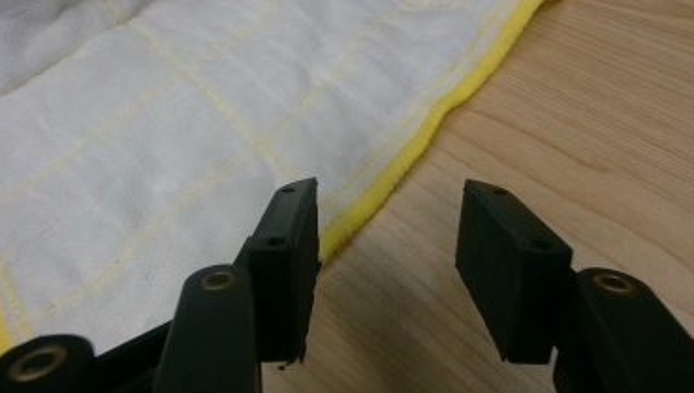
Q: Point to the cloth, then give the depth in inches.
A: column 185, row 130, 5.7 inches
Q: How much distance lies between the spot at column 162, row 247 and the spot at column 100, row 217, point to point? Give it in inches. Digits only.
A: 1.0
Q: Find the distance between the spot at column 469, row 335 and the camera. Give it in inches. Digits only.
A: 4.3
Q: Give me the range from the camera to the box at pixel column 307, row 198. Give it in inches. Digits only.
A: no box in view
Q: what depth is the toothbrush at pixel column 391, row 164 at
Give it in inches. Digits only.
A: can't see any toothbrush
